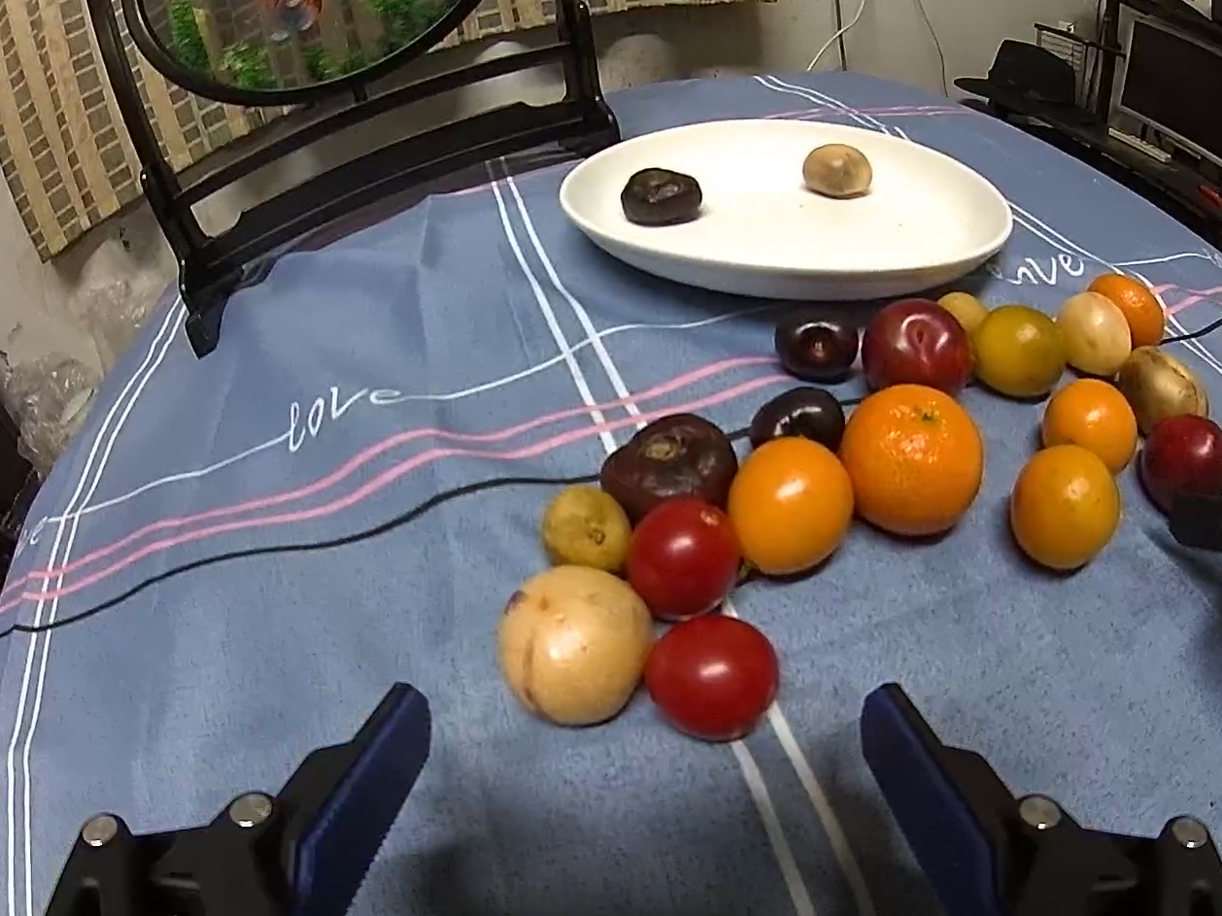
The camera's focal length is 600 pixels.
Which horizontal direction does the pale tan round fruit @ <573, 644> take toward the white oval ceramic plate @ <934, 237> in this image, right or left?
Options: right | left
right
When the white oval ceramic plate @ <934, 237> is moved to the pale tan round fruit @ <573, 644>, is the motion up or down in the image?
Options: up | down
down
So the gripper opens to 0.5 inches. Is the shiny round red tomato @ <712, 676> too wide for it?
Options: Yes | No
Yes
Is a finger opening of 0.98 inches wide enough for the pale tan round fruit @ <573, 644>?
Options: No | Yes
No
